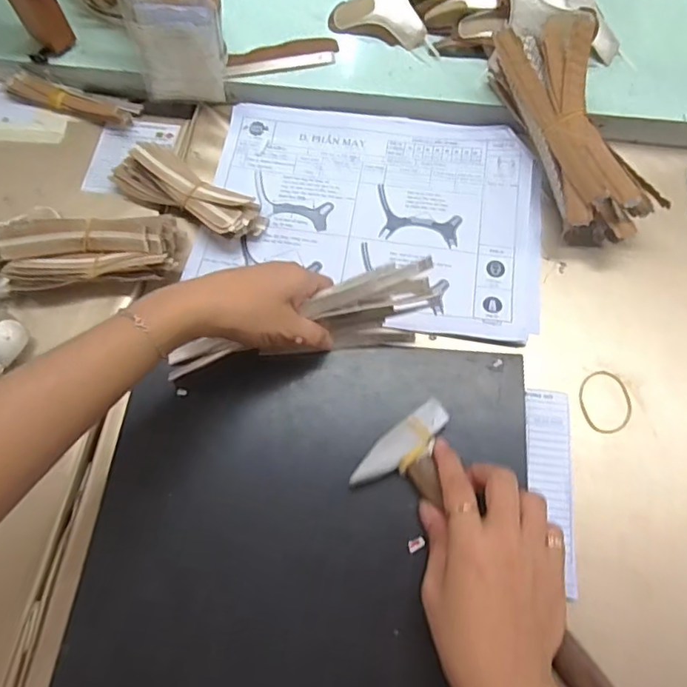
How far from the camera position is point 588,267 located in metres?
0.487

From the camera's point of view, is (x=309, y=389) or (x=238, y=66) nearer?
(x=309, y=389)

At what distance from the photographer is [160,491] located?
415mm

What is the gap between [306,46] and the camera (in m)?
0.542

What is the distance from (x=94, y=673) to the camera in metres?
0.374

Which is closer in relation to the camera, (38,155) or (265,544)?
(265,544)

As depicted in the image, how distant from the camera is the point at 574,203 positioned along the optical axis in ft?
1.469

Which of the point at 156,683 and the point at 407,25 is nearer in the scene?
the point at 156,683

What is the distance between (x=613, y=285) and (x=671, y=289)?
4.8 centimetres

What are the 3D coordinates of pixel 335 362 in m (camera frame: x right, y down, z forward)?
(-0.006, 0.014, 0.443)

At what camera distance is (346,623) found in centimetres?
39.4

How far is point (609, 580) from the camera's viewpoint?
40.7 centimetres

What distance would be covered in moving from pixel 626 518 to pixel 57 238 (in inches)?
19.72

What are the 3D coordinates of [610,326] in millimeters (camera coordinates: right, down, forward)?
(226, -16, 468)

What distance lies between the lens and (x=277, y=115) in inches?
21.38

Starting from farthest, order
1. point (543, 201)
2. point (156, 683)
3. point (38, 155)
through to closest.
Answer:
point (38, 155), point (543, 201), point (156, 683)

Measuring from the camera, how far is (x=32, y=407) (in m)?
0.304

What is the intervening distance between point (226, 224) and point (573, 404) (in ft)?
1.050

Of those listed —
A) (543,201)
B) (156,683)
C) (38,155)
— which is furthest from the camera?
(38,155)

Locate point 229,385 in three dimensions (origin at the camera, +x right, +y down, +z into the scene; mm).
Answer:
(-88, 31, 440)

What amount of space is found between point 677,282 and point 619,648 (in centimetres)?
29.1

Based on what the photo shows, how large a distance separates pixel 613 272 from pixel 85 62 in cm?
56.1

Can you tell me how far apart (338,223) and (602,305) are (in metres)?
0.242
